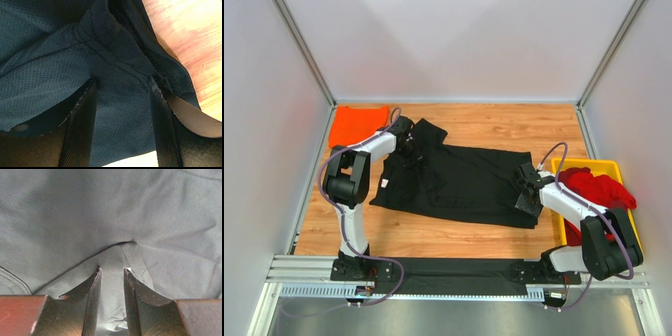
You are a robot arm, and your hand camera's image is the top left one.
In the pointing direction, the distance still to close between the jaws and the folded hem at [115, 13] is 0.7 inches.
